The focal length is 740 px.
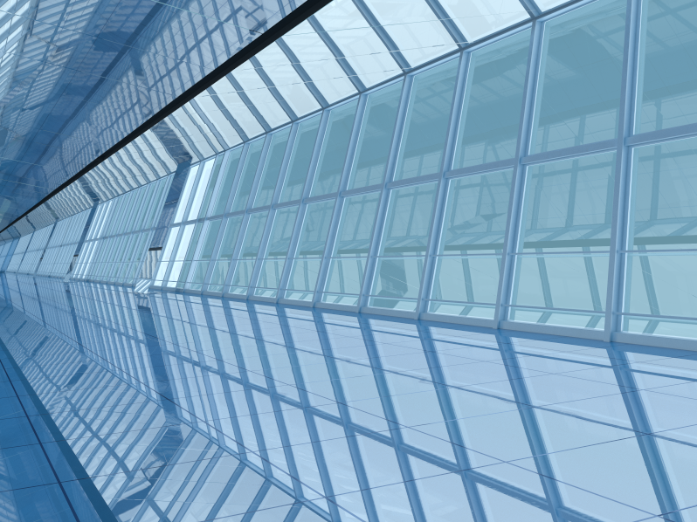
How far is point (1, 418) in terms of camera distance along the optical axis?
592 centimetres

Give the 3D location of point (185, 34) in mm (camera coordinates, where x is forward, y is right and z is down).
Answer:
(8890, -2046, -2709)

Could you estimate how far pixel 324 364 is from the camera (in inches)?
314

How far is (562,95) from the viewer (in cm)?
4990

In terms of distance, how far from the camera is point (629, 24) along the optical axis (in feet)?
30.6

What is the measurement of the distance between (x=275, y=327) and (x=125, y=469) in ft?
24.7

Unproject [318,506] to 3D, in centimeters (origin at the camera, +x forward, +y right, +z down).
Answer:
(372, -13, 100)

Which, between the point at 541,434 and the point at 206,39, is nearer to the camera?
the point at 541,434

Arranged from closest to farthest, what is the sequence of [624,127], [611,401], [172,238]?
[611,401]
[624,127]
[172,238]

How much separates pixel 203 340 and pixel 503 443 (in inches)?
255

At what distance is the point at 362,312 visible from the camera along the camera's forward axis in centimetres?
1415

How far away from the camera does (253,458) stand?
4.56 meters

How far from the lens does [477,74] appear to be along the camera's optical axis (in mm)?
46576

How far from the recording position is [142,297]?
2275 cm

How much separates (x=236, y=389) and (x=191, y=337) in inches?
176

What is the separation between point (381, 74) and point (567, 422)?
1007cm

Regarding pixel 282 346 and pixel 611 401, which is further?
pixel 282 346

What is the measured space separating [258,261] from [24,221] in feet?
120

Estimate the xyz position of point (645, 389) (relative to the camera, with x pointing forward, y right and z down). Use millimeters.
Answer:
(6066, 2185, 887)

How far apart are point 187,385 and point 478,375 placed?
2486mm

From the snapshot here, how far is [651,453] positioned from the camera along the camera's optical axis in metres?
4.35

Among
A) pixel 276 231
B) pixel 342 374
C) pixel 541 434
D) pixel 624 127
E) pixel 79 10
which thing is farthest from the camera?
pixel 276 231
